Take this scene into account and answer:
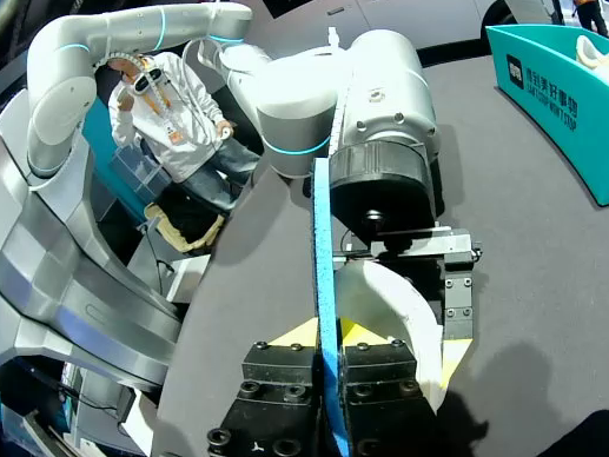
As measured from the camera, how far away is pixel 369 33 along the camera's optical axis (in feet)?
0.80

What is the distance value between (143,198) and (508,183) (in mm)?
2396

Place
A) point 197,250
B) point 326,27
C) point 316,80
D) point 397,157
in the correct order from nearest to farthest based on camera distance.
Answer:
point 397,157 → point 316,80 → point 197,250 → point 326,27

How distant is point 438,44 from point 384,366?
2.60m

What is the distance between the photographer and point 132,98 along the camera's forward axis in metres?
0.86

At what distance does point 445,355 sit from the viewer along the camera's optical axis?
5.06 inches

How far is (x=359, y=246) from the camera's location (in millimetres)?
204

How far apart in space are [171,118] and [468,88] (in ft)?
3.93

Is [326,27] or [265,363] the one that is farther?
[326,27]

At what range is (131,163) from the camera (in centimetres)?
179.1

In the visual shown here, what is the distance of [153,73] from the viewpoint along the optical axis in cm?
88.3

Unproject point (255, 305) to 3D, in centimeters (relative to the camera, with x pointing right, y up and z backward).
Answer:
(-6.8, -10.3, -32.2)

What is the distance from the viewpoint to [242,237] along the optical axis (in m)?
0.45

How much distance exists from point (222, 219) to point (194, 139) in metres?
0.73

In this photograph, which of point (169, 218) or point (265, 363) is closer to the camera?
point (265, 363)

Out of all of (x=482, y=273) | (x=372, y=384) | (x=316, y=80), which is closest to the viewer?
(x=372, y=384)

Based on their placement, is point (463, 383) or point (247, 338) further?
point (247, 338)

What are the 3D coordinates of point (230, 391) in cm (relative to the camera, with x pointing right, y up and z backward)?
(-9.6, -19.8, -24.9)

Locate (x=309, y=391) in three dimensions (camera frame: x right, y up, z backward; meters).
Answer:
(0.000, -0.055, -0.071)

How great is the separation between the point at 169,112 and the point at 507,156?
4.227 feet

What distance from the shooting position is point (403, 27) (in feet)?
5.15

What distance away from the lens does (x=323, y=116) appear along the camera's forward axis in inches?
10.36

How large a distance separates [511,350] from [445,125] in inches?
14.53
